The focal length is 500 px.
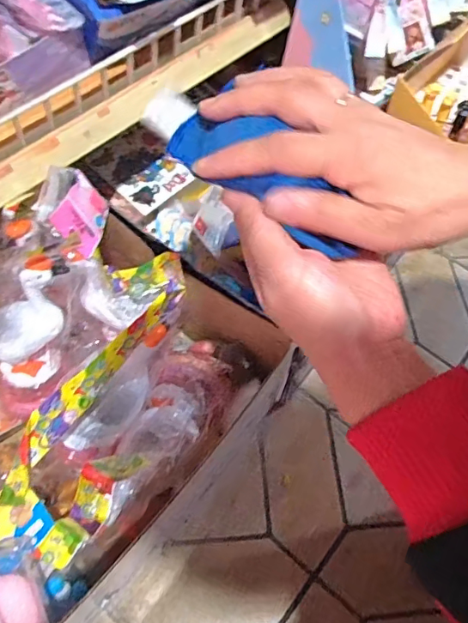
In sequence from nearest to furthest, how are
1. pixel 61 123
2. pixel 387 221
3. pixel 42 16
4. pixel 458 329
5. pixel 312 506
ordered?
pixel 387 221, pixel 42 16, pixel 61 123, pixel 312 506, pixel 458 329

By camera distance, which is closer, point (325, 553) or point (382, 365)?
point (382, 365)

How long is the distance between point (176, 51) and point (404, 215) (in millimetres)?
353

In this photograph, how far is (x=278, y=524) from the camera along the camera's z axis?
20.54 inches

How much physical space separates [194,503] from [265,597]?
0.112m

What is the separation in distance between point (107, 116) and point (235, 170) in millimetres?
253

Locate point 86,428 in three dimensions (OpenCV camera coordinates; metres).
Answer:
(-0.118, 0.094, 0.411)

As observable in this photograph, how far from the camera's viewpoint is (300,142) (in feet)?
0.839

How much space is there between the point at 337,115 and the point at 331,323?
109 mm

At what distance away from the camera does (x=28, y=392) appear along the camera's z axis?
1.667 ft

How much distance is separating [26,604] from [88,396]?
0.576 feet

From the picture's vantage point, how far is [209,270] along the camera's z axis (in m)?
0.588

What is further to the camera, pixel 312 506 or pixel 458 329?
pixel 458 329

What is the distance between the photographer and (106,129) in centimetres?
46.6

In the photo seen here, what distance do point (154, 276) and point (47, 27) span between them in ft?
0.717

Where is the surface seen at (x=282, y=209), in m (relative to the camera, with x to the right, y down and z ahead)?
(0.026, -0.054, 0.264)

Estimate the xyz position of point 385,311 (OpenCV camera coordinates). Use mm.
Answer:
(82, 0, 267)

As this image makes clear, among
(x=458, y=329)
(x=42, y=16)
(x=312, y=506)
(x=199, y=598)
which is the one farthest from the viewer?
(x=458, y=329)

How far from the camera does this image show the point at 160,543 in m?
0.503

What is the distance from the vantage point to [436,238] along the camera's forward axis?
0.255m

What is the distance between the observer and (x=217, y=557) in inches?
19.73

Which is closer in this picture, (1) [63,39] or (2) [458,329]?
(1) [63,39]

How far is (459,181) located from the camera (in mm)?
251
